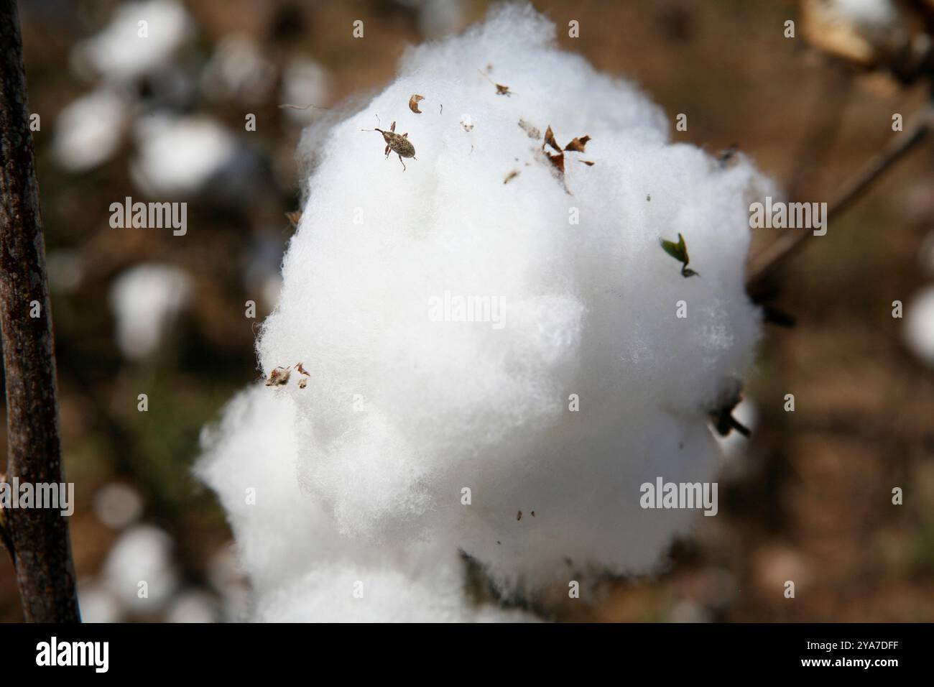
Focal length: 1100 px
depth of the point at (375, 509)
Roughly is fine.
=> Roughly 15 centimetres
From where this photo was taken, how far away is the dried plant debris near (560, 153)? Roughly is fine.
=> Roughly 15 centimetres
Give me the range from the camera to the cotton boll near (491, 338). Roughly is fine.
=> Roughly 15 centimetres
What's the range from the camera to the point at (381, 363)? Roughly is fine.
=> Roughly 15 centimetres
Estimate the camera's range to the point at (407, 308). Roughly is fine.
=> Roughly 15 centimetres
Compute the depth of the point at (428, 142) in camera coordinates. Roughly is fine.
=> Roughly 15 centimetres
